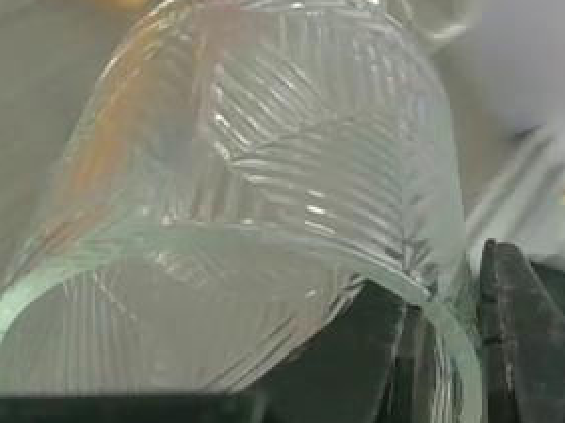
Operator: Which has the lower depth value, pixel <19, 419> or pixel <192, 206>?
Robot: pixel <19, 419>
Operator: Which has the lower depth value, pixel <535, 170> or pixel <134, 230>?
Robot: pixel <134, 230>
Operator: Which has the lower depth value, pixel <13, 41> or pixel <212, 293>?
Robot: pixel <212, 293>
Operator: what is distance of pixel <206, 363> to the camera
Robot: 153 millimeters
Operator: Calculate the distance from pixel <535, 170> to pixel <134, 230>.
Robot: 731 millimeters
